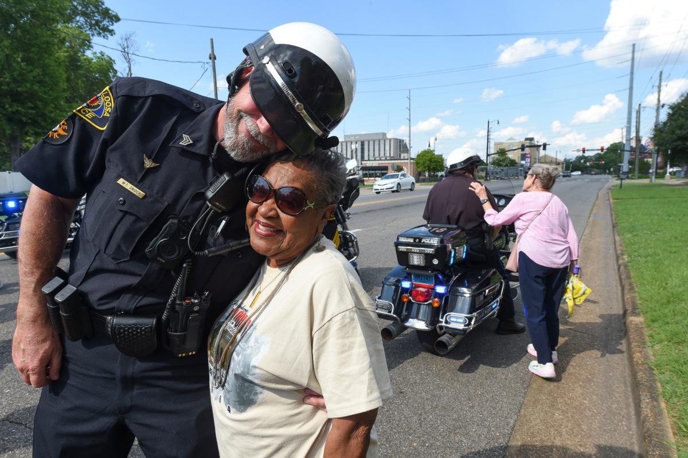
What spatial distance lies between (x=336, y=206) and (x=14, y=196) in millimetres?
8984

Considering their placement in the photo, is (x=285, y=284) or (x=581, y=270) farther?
(x=581, y=270)

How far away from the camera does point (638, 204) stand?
1858 cm

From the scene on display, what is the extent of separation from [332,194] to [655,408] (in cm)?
286

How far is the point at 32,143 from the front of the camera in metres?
28.8

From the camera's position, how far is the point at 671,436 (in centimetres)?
262

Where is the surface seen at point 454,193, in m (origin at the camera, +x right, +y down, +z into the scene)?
(1.13, -0.36, 4.50)

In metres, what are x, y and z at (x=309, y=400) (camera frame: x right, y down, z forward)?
(-0.10, 0.52, 1.33)

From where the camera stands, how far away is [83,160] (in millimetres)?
1594

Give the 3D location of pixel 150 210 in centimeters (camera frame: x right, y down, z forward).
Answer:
(-66, -6, 150)

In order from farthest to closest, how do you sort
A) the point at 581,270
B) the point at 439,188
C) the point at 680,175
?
1. the point at 680,175
2. the point at 581,270
3. the point at 439,188

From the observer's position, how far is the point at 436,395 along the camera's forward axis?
11.2ft

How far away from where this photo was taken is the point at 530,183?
395cm

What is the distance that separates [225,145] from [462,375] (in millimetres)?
3056

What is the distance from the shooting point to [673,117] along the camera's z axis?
3466cm

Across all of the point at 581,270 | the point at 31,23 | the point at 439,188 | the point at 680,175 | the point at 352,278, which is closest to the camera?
the point at 352,278

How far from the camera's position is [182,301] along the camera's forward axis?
1.48 metres

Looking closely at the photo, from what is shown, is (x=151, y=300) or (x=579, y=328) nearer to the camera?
(x=151, y=300)

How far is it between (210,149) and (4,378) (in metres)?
3.34

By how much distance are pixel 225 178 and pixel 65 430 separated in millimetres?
1028

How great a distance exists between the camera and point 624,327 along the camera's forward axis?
487cm

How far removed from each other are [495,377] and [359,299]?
2.91 meters

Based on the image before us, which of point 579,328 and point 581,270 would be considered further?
point 581,270
